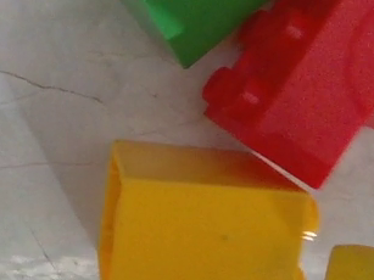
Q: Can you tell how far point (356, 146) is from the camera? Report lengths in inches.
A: ~5.4 in
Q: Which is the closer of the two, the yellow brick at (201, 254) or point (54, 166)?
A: The yellow brick at (201, 254)
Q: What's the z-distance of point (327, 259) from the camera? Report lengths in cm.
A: ~14.2 cm
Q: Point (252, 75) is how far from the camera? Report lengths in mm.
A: ~100 mm
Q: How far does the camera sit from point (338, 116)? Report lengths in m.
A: ~0.097 m
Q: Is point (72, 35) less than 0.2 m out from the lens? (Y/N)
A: Y
